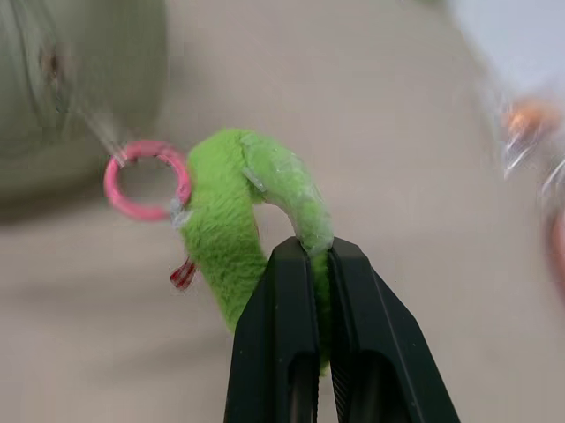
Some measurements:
Q1. Let me check the distance from pixel (x=206, y=258) to the keychain @ (x=229, y=238). Reply in plain English.
A1. Pixel (x=206, y=258) and the keychain @ (x=229, y=238) are 9 millimetres apart.

Q2. Give me the direct distance from pixel (x=298, y=201) to pixel (x=244, y=332). Reply in plain English.
A2. The real-world distance between pixel (x=298, y=201) and pixel (x=244, y=332) is approximately 38 millimetres.

Q3. How far from the camera would you say the keychain @ (x=229, y=238) is? Reply in plain English.
A3. The keychain @ (x=229, y=238) sits 93 millimetres from the camera.

